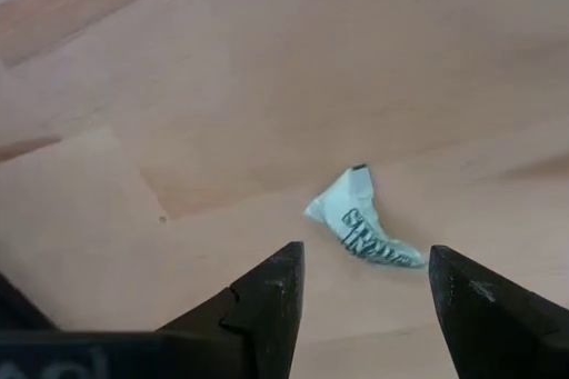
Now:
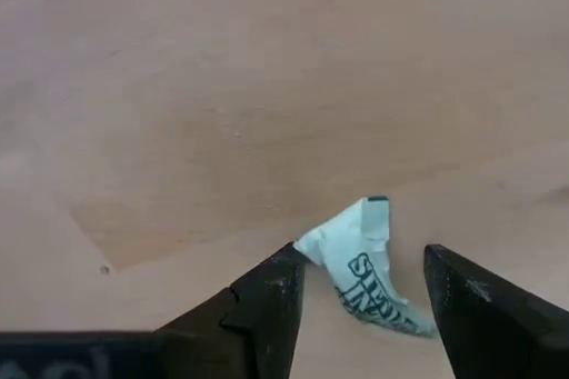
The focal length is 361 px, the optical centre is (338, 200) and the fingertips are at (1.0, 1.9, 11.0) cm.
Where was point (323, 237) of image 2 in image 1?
[323, 202]
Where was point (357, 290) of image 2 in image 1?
[352, 236]
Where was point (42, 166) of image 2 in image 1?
[124, 140]
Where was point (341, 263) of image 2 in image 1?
[338, 219]
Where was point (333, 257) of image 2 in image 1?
[332, 215]
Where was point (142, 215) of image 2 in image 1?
[196, 177]
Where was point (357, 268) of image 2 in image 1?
[349, 220]
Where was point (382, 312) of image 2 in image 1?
[377, 250]
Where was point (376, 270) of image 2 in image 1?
[367, 219]
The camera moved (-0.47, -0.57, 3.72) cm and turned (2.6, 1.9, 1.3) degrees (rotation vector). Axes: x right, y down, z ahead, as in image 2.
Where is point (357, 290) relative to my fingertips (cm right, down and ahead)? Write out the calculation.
Match in image 1: (352, 236)
Lens distortion: small
Corrected for the turn = (352, 236) rotated by (-2.6, -1.9, -1.3) degrees = (341, 252)
Disparity in y = 252 - 290 = -38 px
Pixels from centre = 252 - 200 = 52 px
Depth = (focal length × move down - pixels from centre × move ahead) / disparity = (361 × (-0.57) - 52 × 3.72) / (-38) = (-205.77 - 193.44) / (-38) = -399.21 / (-38) = 10.5 cm
Right of the camera = (x - centre x) × depth / focal length = (357 - 338) × 10.5 / 361 = 0.6 cm
Down from the camera = (y - centre y) × depth / focal length = (290 - 200) × 10.5 / 361 = 2.6 cm
From the fingertips = (right, down, depth) - fingertips = (0.6, 2.6, 10.5) - (1.0, 1.9, 11.0) = (-0.4, 0.7, -0.5) cm
Is that point where the fingertips would close? yes
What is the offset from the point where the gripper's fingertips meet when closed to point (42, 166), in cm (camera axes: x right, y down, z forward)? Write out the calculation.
Match in image 1: (124, 140)
Lens distortion: small
Corrected for the turn = (124, 140) rotated by (-2.6, -1.9, -1.3) degrees = (108, 161)
Disparity in x = 108 - 42 = 66 px
Pixels from centre = 108 - 338 = -230 px
Depth = (focal length × move right - pixels from centre × move ahead) / disparity = (361 × (-0.47) - (-230) × 3.72) / 66 = (-169.67 - (-855.6)) / 66 = 685.93 / 66 = 10.4 cm
Right of the camera = (x - centre x) × depth / focal length = (42 - 338) × 10.4 / 361 = -8.5 cm
Down from the camera = (y - centre y) × depth / focal length = (166 - 200) × 10.4 / 361 = -1.0 cm
From the fingertips = (right, down, depth) - fingertips = (-8.5, -1.0, 10.4) - (1.0, 1.9, 11.0) = (-9.5, -2.9, -0.6) cm
Is that point where the fingertips would close? no
